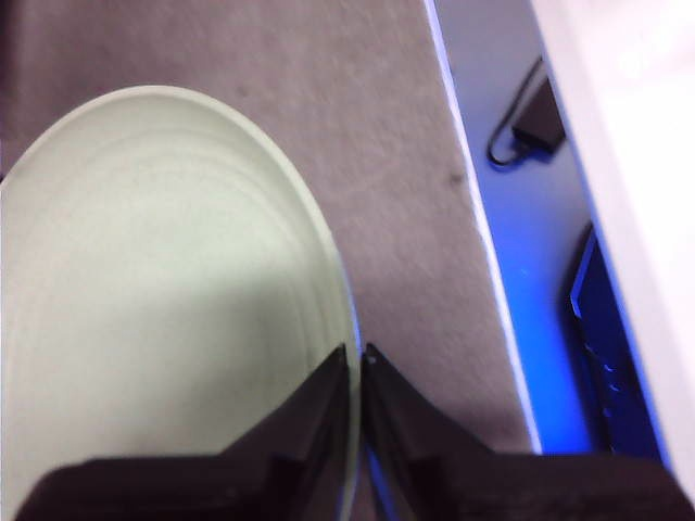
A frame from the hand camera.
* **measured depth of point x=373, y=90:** 30cm
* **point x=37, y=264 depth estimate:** 19cm
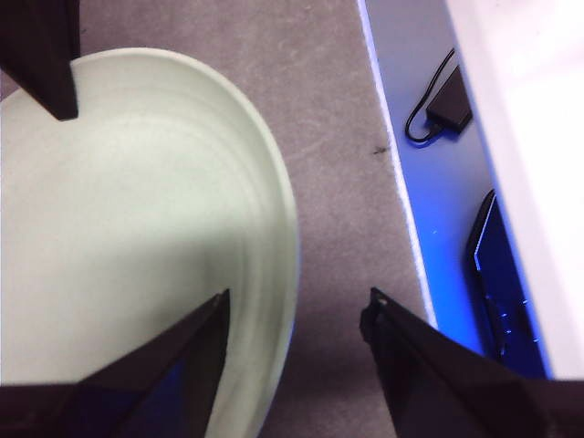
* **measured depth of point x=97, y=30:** 39cm
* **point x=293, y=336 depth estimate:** 26cm
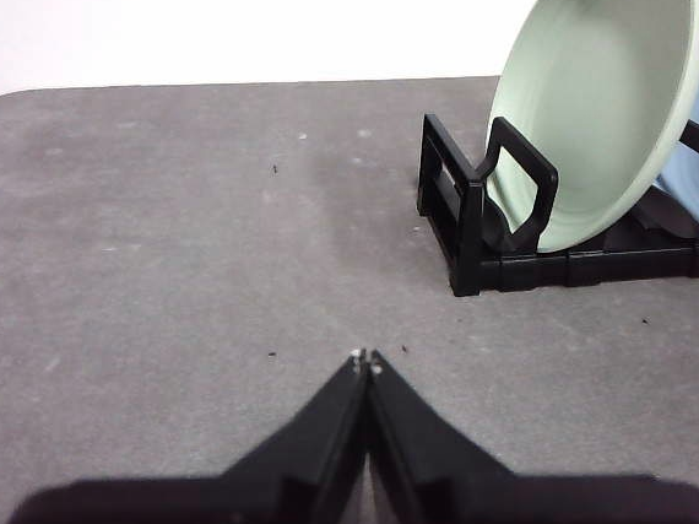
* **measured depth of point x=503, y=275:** 35cm
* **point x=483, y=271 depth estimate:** 35cm
